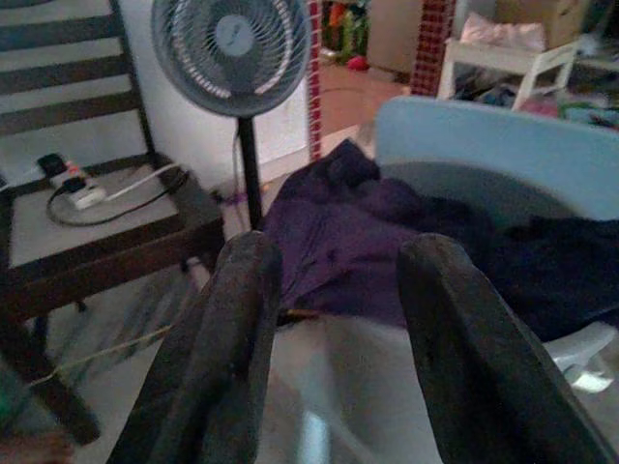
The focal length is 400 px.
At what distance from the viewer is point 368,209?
1.370 ft

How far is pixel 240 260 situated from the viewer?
8.1 centimetres

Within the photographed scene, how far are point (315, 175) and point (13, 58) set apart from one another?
32.44 inches

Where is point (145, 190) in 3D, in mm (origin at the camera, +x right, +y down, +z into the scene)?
(-362, -87, 846)

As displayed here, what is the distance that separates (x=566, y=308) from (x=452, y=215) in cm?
19.7

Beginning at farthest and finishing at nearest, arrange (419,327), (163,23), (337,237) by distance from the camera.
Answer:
(163,23) → (337,237) → (419,327)

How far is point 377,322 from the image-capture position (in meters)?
0.32

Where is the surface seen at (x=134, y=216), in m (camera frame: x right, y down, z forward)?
(-0.351, -0.029, 0.770)

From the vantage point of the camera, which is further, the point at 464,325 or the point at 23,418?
the point at 23,418

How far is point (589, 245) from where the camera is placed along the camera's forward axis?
36.1cm

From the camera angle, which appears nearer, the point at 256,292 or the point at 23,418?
the point at 256,292

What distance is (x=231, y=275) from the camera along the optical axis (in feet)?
0.25

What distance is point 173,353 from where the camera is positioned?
0.199 ft

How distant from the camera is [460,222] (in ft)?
1.60

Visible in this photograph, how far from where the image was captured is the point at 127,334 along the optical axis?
1.08 metres

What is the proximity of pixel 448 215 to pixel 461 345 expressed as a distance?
1.538 feet

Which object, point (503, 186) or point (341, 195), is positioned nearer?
point (341, 195)

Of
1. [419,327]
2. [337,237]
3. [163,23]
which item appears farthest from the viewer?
[163,23]

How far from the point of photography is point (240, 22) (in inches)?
26.14

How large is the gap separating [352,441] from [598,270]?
1.619ft

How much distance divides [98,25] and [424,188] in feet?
2.68

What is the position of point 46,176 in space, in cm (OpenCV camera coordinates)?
(-58.7, -12.1, 85.8)

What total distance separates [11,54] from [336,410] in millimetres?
988
